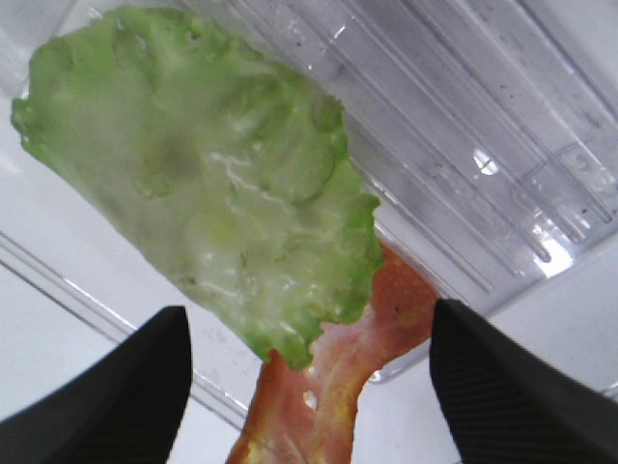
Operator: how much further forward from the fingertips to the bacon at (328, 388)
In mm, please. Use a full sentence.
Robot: Measured along the approach axis, the fingertips are short of the bacon at (328, 388) by 40 mm.
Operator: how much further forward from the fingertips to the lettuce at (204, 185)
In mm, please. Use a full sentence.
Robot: Measured along the approach axis, the fingertips are short of the lettuce at (204, 185) by 20 mm.
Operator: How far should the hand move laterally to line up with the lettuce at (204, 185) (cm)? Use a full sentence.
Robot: The arm's lateral step to align the jaws with the lettuce at (204, 185) is 2.7 cm left.
